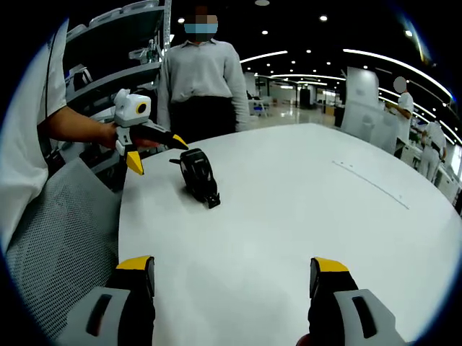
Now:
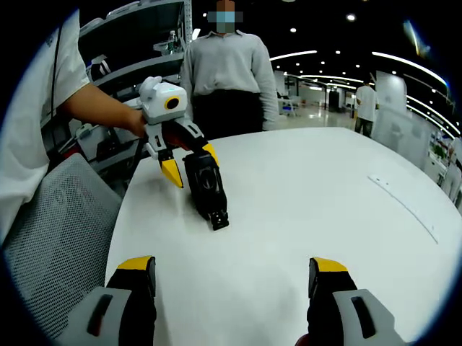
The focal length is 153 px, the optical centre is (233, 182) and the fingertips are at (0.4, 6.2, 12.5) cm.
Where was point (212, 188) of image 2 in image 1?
[205, 175]
